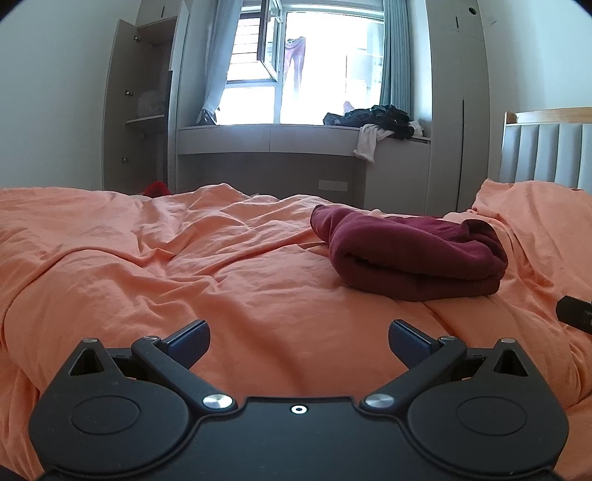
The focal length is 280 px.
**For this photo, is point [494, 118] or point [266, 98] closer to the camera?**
point [494, 118]

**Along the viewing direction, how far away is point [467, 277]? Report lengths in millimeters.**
252

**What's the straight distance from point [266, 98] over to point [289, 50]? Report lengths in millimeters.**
671

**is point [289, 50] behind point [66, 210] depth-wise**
Yes.

